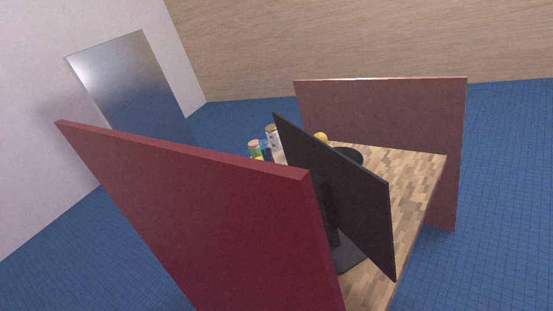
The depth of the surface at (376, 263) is seventy-five centimetres.
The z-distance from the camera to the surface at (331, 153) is sixty-nine centimetres.
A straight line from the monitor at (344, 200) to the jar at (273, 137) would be eighty centimetres long.
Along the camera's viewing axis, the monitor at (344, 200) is seventy-five centimetres out.
